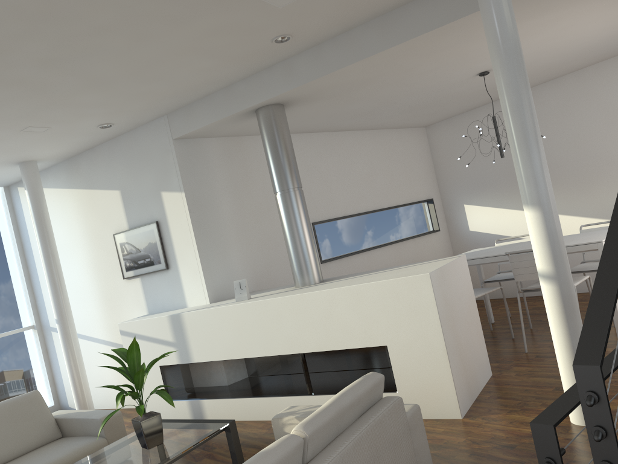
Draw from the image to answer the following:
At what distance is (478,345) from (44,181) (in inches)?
169

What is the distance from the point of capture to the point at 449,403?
9.98 feet

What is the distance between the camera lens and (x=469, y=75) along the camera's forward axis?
14.5 ft

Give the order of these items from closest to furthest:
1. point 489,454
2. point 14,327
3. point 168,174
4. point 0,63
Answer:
1. point 489,454
2. point 0,63
3. point 168,174
4. point 14,327

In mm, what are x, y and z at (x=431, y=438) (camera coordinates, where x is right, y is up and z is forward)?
(655, -1024, 2852)

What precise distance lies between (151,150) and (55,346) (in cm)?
249

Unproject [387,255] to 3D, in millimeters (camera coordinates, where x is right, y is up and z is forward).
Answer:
(857, -100, 5819)

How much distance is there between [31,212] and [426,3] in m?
3.73

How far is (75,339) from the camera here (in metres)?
4.81

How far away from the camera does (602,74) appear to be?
16.7ft

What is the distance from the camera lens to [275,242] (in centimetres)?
484

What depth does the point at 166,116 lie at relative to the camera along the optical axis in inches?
169

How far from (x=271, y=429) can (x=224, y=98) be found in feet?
7.81

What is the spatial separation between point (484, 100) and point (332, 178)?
6.16 ft

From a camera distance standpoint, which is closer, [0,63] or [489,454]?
[489,454]

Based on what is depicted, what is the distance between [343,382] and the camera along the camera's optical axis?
3397mm

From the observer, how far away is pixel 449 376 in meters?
3.02

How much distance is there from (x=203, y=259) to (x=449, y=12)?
2549 millimetres

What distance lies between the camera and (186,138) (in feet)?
14.3

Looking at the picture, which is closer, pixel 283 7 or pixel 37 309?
pixel 283 7

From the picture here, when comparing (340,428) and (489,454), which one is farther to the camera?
(489,454)

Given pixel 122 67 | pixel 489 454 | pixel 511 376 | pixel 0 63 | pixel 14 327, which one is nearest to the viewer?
pixel 489 454

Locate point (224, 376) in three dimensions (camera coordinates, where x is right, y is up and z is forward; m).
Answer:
(-0.62, -0.96, 3.94)
